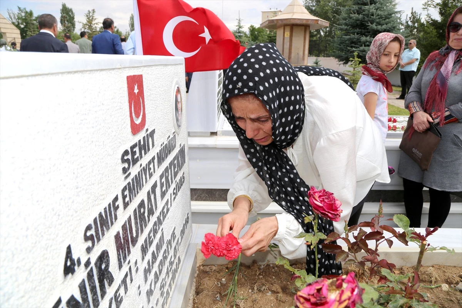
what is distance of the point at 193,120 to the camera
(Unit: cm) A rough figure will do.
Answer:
The camera is 263 cm from the point at 193,120.
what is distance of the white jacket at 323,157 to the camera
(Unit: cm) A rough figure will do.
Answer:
The camera is 121 cm from the white jacket at 323,157.
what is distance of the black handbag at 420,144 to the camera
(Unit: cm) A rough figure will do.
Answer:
The camera is 210 cm from the black handbag at 420,144.
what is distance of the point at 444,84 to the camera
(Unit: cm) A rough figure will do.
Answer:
The camera is 198 cm from the point at 444,84.
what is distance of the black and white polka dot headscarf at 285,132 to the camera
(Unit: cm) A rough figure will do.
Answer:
The camera is 126 cm from the black and white polka dot headscarf at 285,132.
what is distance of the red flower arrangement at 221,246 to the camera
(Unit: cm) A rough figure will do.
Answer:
The camera is 108 cm from the red flower arrangement at 221,246.
